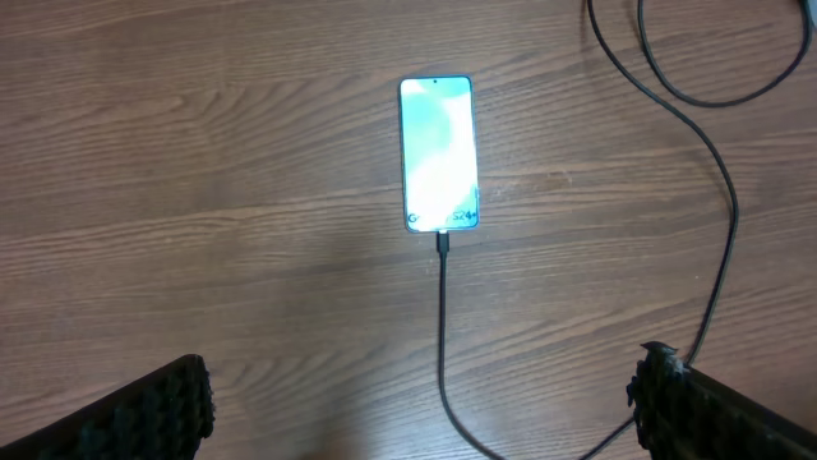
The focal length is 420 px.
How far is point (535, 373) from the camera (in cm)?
44.0
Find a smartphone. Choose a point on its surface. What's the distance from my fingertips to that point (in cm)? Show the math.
Where the fingertips would meet: at (405, 378), depth ≈ 9.5 cm
Smartphone: at (438, 125), depth ≈ 42.5 cm
Ahead = object depth - fingertip depth = 42.5 - 9.5 = 33.0 cm
Right of the fingertips ≈ 3.1 cm
Down from the fingertips ≈ -14.1 cm
Total distance = √(ahead² + right² + down²) = √(33.0² + 3.1² + (-14.1)²) = 36.0 cm
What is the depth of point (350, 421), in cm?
43.5
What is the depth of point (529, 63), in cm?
43.6
